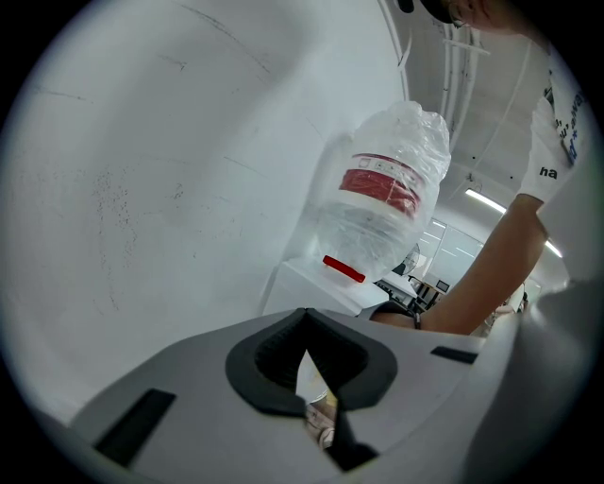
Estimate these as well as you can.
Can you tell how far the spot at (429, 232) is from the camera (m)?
3.430 m
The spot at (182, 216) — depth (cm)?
17.0 cm
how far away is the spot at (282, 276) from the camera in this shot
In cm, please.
36.0 cm
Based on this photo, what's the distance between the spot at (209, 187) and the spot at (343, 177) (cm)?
29.4 cm
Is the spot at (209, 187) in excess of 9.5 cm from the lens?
yes
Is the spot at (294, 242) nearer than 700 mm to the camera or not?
yes
